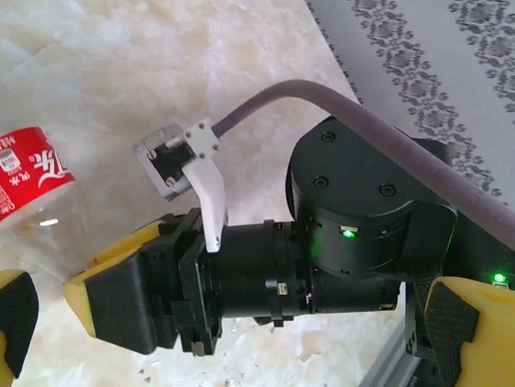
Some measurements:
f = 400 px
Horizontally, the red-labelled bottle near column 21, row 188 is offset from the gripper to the left.
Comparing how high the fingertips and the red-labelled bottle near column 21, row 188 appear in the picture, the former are lower.
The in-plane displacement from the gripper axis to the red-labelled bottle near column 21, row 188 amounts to 5.0 inches left and 2.1 inches down.
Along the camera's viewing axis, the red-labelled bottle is 9.3 inches out.
